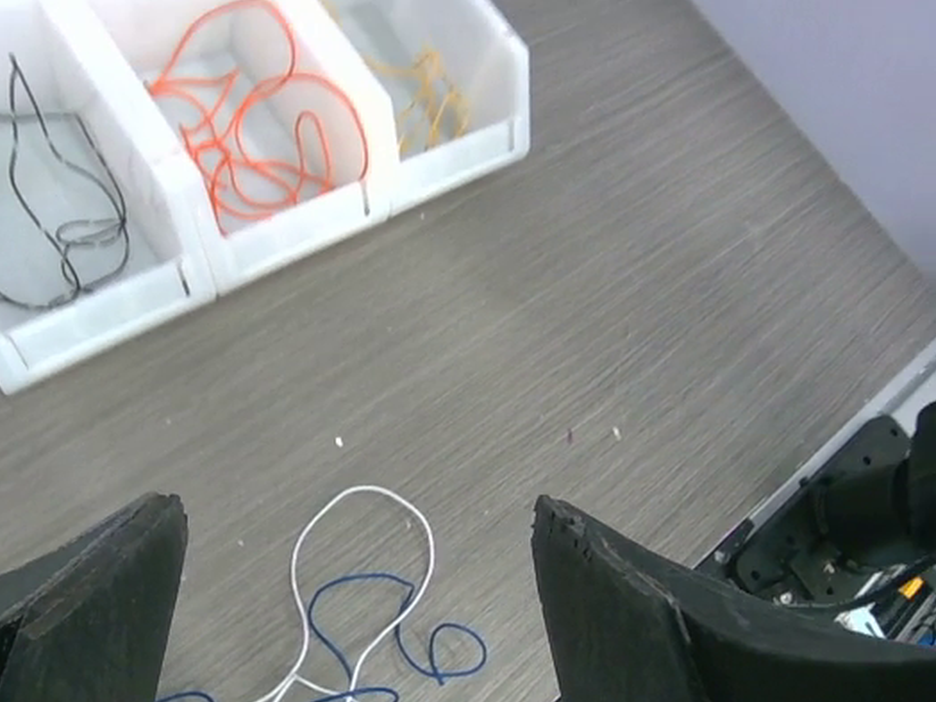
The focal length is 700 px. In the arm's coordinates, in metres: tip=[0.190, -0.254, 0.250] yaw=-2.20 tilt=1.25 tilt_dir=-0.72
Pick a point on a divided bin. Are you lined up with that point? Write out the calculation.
Divided bin: at (99, 213)
Going straight down, the gripper lands at: (250, 620)
Gap right in the image ≈ -0.102 m
Gap up in the image ≈ 0.229 m
Image right, in the arm's axes = (cos(yaw), sin(yaw)) = (cos(-2.20), sin(-2.20)) = (-0.589, -0.808)
Image up, in the arm's axes = (-sin(yaw), cos(yaw)) = (0.808, -0.589)
Move = gap right × image right + gap up × image up = -0.102 × (-0.589, -0.808) + 0.229 × (0.808, -0.589) = (0.245, -0.052) m
New position = tip + move = (0.190, -0.254) + (0.245, -0.052) = (0.435, -0.306) m
Distance to move = √(0.245² + (-0.052)²) = 0.250 m
Lined up (within 0.02 m)? 0.250 ≥ 0.02, so no
